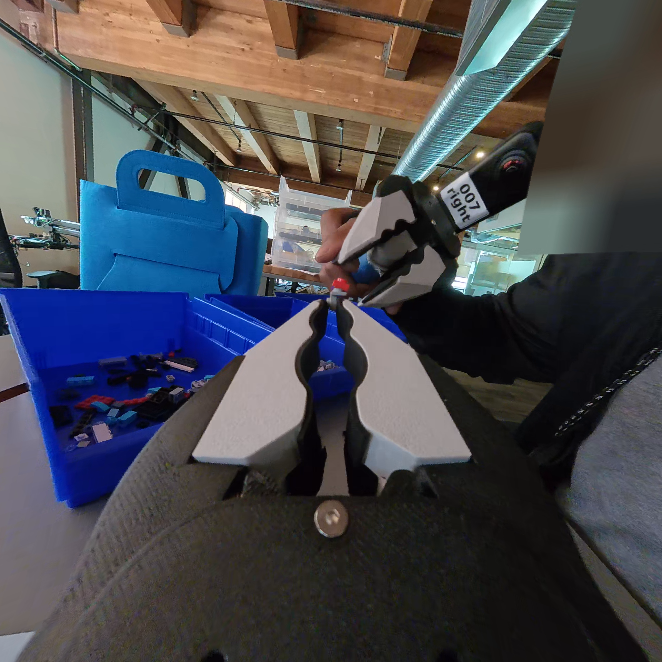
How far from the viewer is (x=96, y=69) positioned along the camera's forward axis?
11.264 feet

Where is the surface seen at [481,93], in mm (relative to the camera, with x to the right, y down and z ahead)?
(1172, -1846, 2157)

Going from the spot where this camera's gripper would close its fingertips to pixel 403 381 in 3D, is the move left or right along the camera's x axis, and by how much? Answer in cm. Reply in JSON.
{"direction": "right", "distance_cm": 2.2}

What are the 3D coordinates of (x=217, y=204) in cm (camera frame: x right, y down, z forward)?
(-21.0, -23.3, 51.2)

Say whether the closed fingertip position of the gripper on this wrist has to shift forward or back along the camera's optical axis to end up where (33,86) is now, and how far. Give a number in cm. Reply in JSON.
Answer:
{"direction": "forward", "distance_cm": 315.2}

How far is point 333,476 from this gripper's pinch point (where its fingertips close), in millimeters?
198

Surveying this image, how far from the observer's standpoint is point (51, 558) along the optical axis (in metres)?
0.165

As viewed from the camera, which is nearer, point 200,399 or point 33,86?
point 200,399

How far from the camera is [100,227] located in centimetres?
50.4

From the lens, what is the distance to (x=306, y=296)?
0.787 meters

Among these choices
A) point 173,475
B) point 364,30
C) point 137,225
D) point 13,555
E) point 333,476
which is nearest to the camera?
point 173,475

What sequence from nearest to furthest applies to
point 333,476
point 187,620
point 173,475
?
point 187,620
point 173,475
point 333,476

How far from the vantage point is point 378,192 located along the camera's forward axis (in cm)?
18.8

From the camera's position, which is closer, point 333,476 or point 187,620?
point 187,620

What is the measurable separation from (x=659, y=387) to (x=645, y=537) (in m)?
0.117

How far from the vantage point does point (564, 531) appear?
0.171 ft

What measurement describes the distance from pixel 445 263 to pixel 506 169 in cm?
7.7

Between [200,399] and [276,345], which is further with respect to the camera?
[276,345]

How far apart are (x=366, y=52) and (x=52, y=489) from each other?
4.405m

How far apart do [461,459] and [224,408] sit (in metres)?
0.061

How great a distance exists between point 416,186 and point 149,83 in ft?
20.122

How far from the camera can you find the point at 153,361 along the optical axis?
1.361 ft

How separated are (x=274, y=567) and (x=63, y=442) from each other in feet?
1.017

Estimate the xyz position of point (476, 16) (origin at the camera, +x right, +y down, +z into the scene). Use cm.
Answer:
(86.3, -186.9, 165.0)

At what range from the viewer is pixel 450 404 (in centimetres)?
7.7

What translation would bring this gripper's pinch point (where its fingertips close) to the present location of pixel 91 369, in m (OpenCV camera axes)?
(-0.324, 0.069, 0.224)

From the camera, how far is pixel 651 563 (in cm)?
20.6
